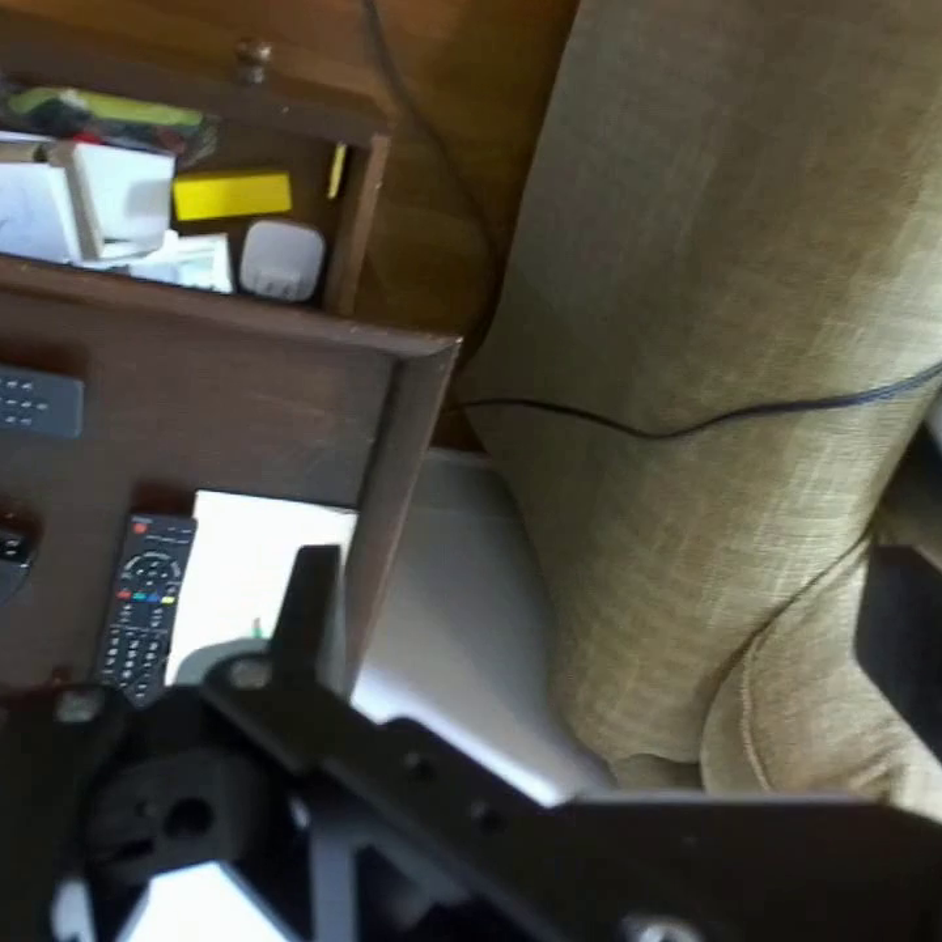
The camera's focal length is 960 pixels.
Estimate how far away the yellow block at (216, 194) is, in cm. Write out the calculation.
Physical size ≈ 8.3 cm
Edges: (173, 198), (289, 189)
Size in pixels = √((289 − 173)² + (198 − 189)²) = 116 px
Depth = focal length × physical size / size in pixels = 960 × 8.3 / 116 = 68.7 cm
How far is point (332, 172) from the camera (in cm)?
70.8
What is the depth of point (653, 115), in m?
0.963
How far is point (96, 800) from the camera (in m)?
0.096
